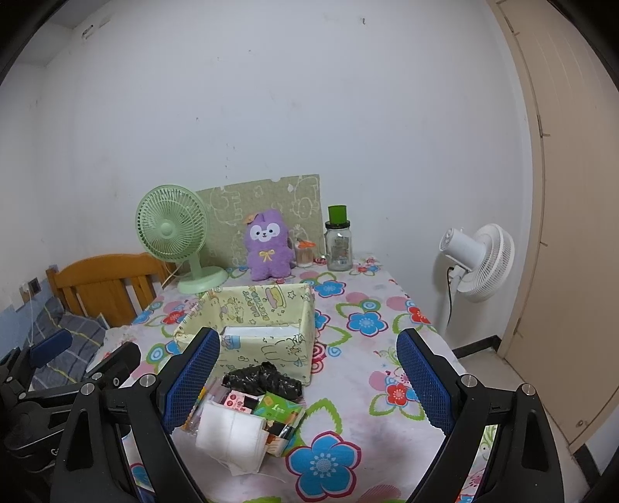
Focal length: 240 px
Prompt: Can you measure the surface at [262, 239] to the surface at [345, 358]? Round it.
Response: 17 in.

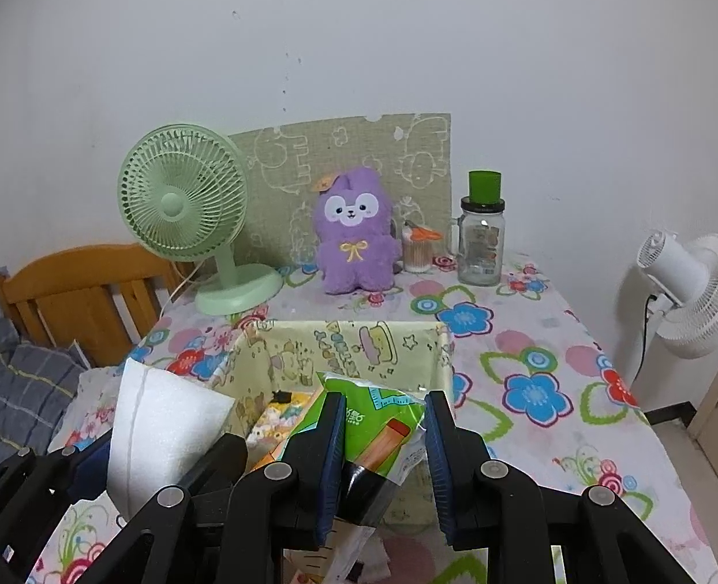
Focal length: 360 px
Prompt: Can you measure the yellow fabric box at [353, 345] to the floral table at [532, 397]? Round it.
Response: 8 in.

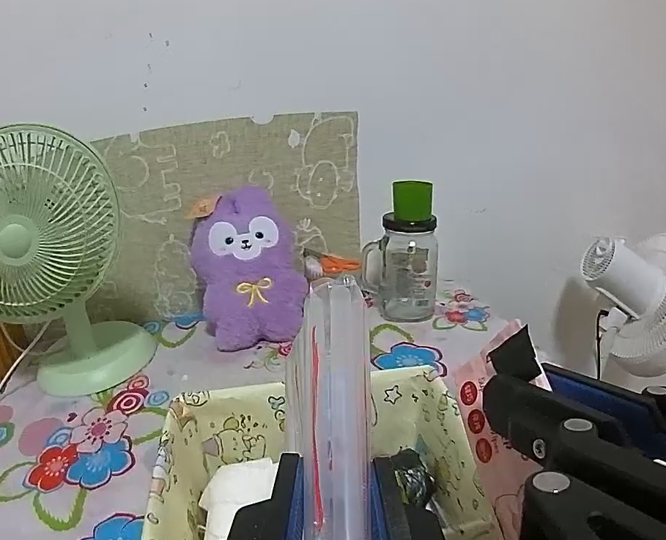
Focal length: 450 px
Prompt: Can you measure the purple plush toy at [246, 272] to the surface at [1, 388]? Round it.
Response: 14 in.

